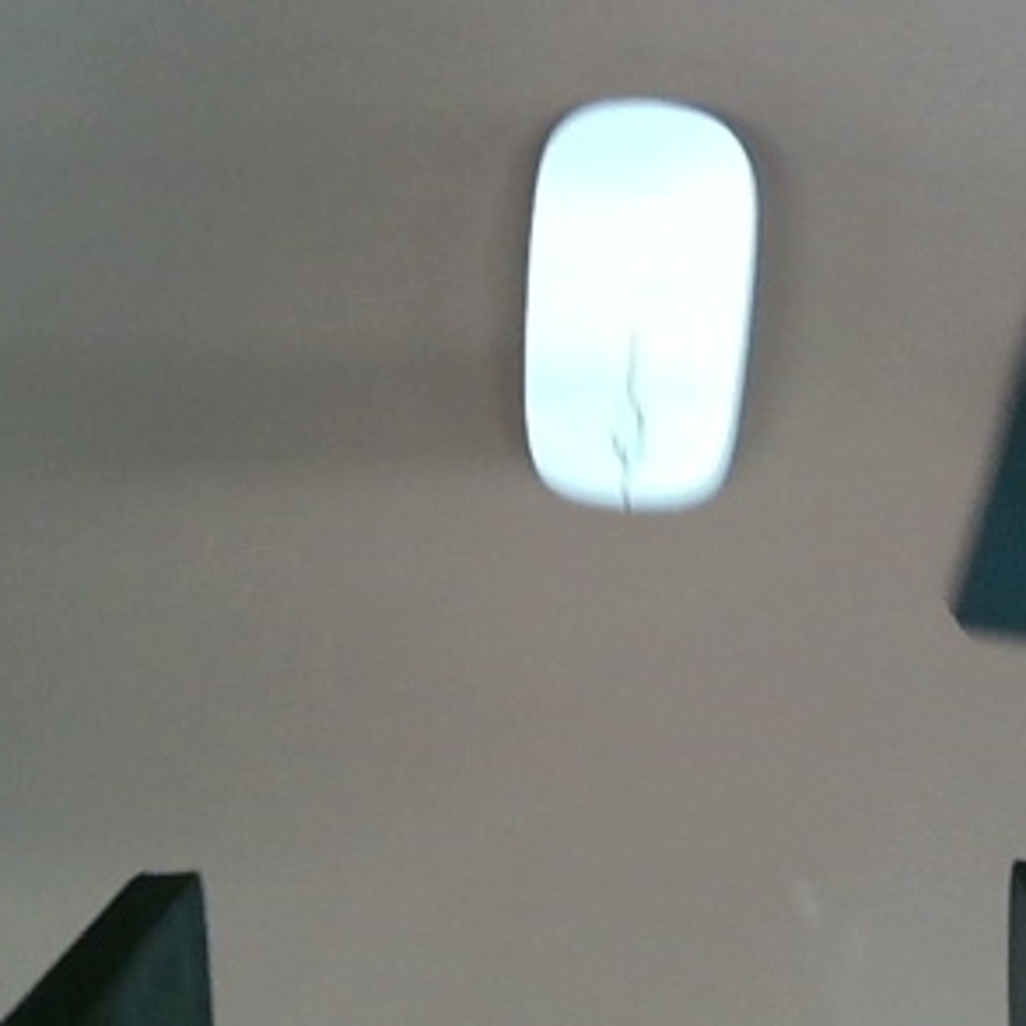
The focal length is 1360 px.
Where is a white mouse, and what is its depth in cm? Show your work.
Position in the image: (646, 197)
Edge pixels: (627, 510), (651, 104)
Span in the image = √((651 − 627)² + (510 − 104)²) = 407 px
Real span ≈ 11.4 cm
Distance = focal length × real span / span in the image = 1360 × 11.4 / 407 = 38.1 cm
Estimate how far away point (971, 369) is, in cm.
38.8
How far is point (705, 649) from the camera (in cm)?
41.9
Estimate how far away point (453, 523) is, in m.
0.403
